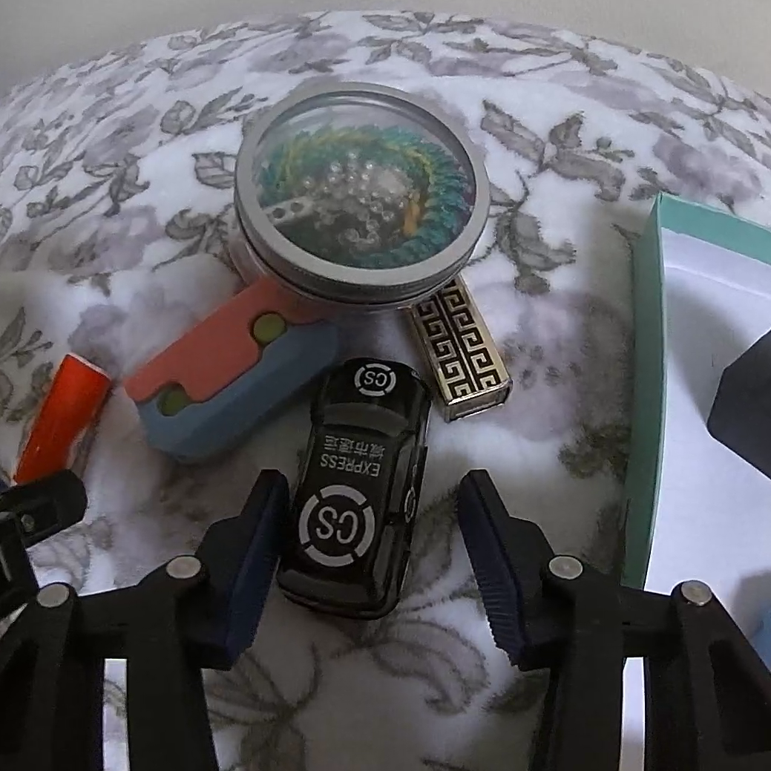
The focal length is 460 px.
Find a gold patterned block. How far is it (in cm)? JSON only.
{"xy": [470, 372], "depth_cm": 12.7}
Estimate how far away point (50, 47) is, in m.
0.409
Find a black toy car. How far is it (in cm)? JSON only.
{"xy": [346, 556], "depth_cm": 9.8}
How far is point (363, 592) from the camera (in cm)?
9.7
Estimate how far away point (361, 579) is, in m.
0.097
